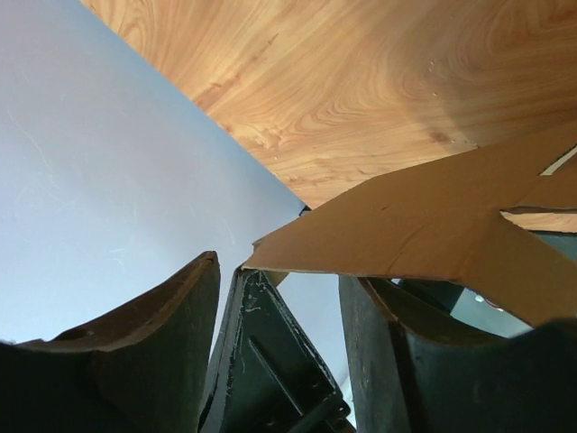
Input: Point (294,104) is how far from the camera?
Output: 386 mm
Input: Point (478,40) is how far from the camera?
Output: 209 mm
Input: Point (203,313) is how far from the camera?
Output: 115 mm
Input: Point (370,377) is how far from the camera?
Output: 94 mm
